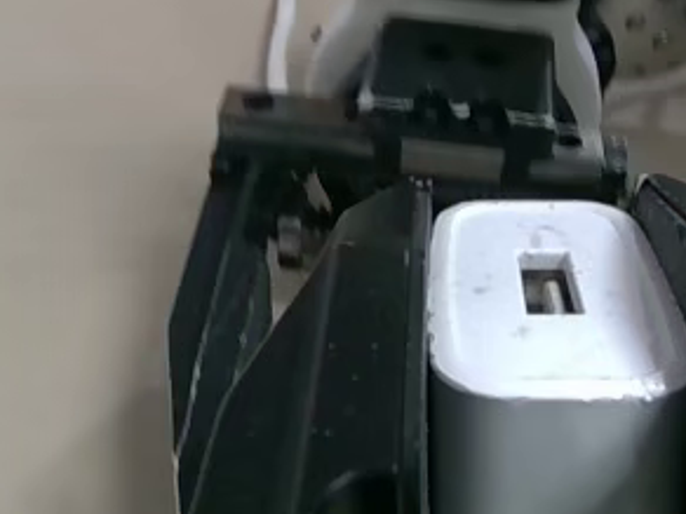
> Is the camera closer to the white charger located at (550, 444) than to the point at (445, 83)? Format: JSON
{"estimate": true}
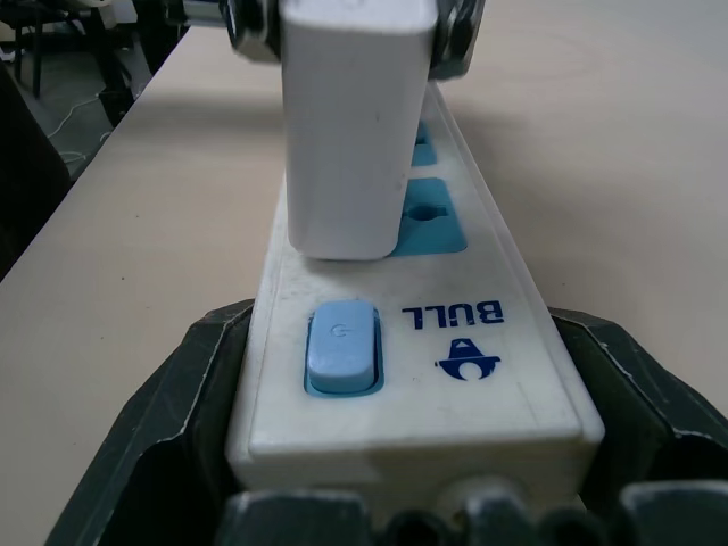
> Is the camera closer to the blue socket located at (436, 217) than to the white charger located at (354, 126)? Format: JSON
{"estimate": false}
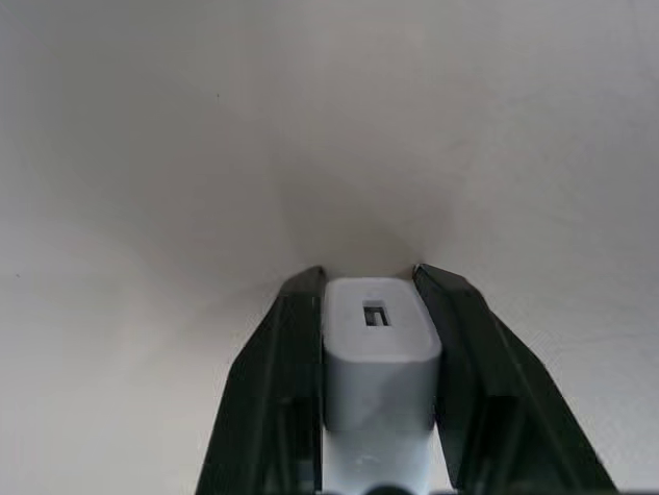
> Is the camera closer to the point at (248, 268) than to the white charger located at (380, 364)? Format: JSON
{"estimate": false}
